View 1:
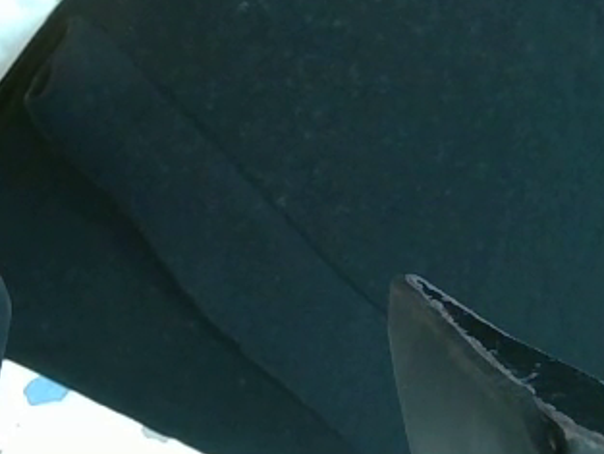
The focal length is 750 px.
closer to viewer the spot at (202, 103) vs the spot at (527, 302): The spot at (202, 103).
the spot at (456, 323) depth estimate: 12.0 cm.
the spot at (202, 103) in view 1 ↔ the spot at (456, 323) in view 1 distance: 13.5 cm.
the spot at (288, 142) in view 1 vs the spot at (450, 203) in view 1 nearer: The spot at (288, 142) in view 1.
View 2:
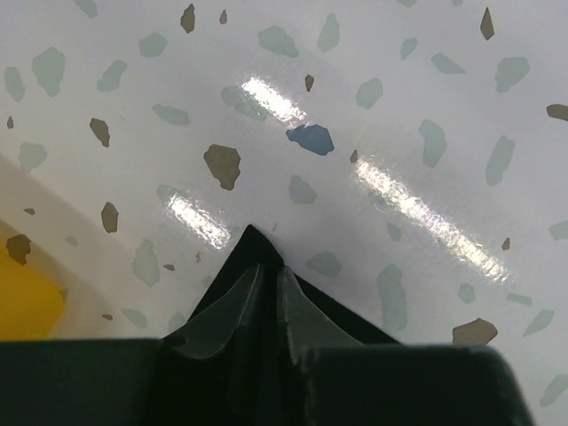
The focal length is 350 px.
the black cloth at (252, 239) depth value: 15.1 cm.
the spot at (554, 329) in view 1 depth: 33.9 cm.
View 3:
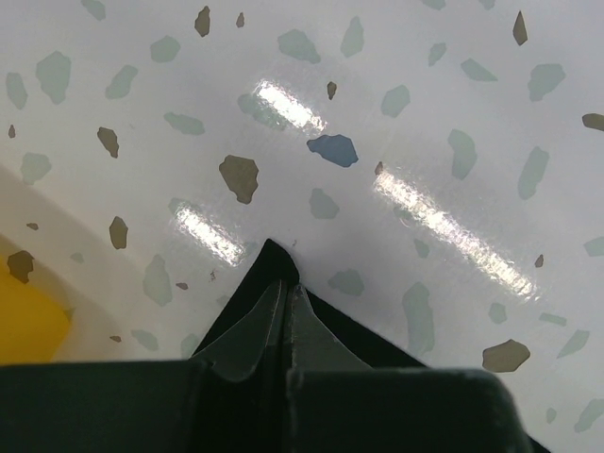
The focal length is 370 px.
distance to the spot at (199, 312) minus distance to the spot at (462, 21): 2.9 cm.
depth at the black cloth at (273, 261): 15.1 cm.
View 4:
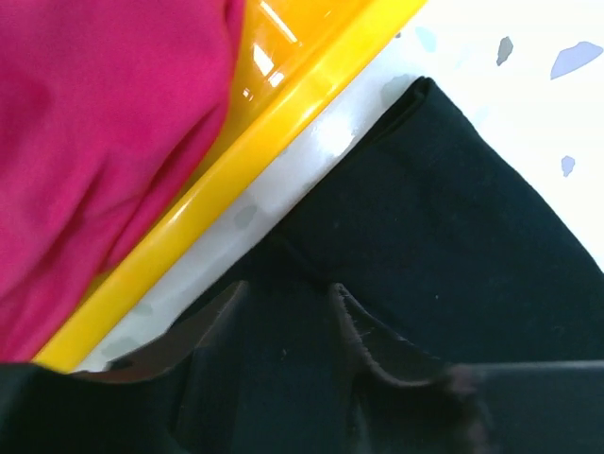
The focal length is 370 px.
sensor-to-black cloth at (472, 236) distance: 18.5 cm.
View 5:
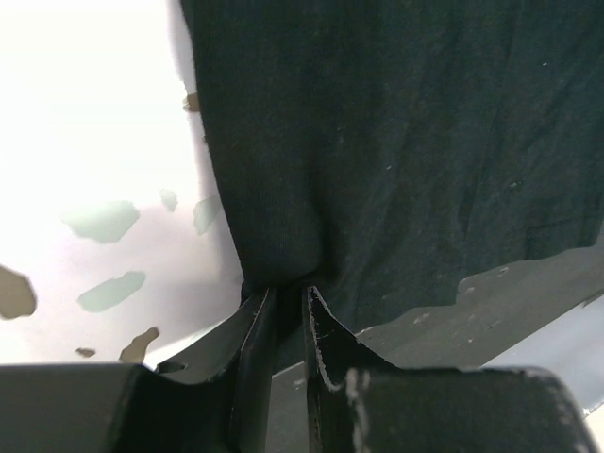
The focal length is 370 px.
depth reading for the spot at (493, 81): 14.8 cm.
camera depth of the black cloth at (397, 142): 13.8 cm.
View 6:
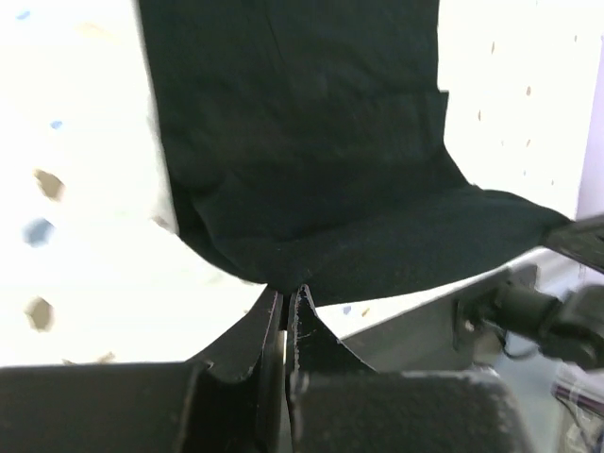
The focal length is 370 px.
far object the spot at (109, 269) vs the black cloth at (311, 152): The black cloth at (311, 152).
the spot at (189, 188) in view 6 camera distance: 22.9 cm.
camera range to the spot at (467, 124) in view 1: 28.2 cm.
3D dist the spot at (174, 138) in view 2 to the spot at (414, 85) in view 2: 10.0 cm.
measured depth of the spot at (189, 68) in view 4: 9.9 cm.
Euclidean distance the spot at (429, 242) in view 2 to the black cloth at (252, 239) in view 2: 7.5 cm.
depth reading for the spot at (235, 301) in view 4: 12.5 cm.
